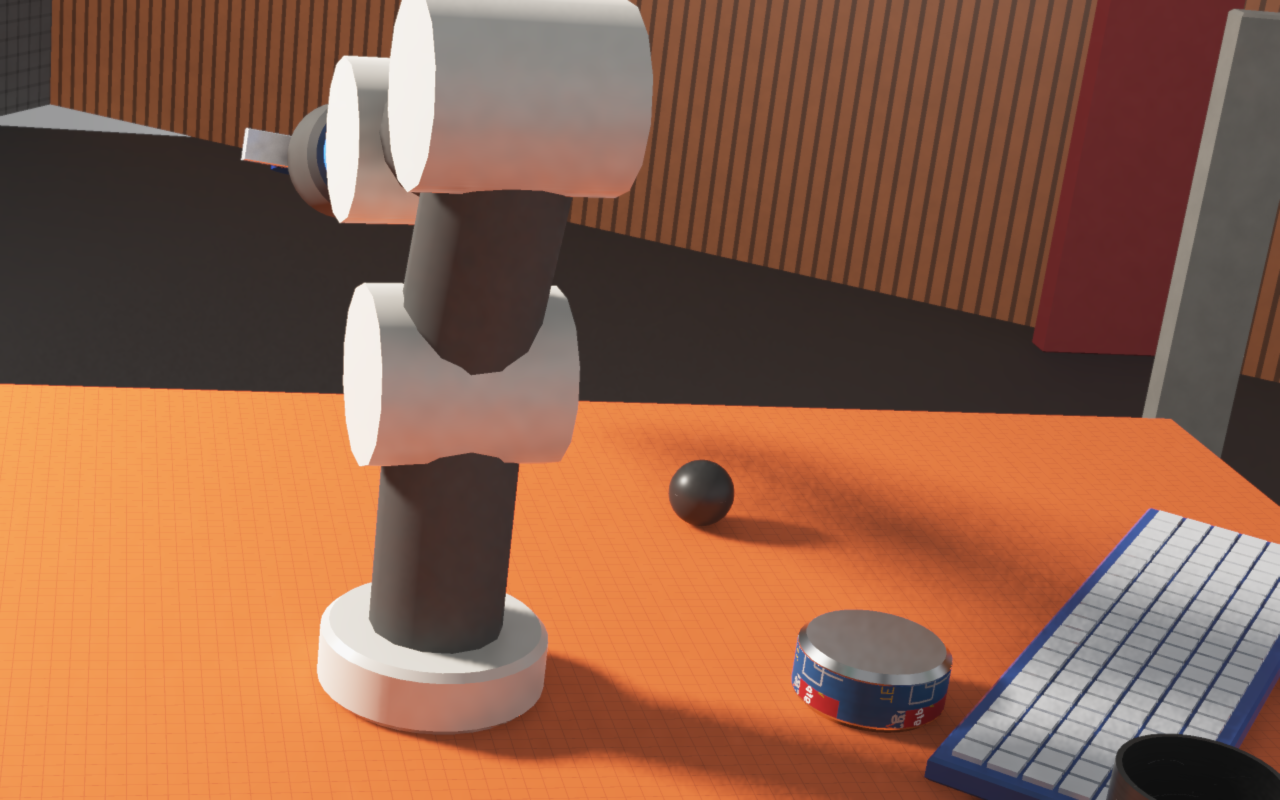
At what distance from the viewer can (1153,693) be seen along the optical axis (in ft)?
3.793

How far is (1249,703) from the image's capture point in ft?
3.823

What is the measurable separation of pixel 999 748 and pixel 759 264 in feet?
12.420

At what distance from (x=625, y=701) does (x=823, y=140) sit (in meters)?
3.675

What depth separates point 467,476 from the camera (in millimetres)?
1031

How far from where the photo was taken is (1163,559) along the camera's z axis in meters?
1.339

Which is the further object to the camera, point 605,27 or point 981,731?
point 981,731

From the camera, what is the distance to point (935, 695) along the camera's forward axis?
1.115 meters

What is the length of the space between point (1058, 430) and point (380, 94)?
693 mm

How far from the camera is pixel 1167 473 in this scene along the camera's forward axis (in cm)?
153.9

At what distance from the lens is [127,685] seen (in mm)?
1066

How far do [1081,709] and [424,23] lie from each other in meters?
0.520

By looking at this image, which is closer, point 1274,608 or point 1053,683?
point 1053,683

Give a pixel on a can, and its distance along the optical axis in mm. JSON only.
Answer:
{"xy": [871, 670], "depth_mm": 1102}

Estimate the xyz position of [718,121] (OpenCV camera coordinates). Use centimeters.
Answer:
(18.0, -63.8, 477.0)

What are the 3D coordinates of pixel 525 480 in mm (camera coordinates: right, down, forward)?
(-76, 53, 1383)

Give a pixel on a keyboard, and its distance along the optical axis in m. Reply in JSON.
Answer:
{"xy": [1128, 665], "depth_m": 1.186}

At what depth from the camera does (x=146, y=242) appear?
4.439 metres

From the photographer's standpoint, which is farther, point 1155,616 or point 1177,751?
point 1155,616
